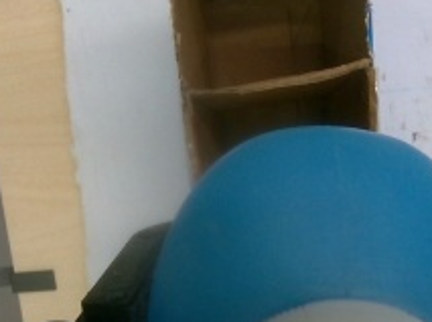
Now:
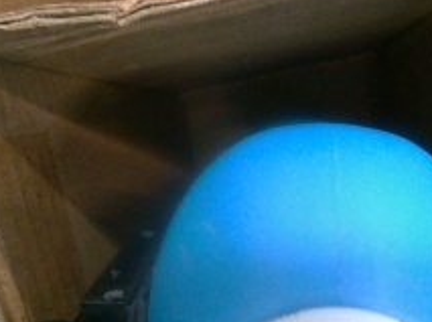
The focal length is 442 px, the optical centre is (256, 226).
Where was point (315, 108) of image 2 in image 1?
[294, 125]
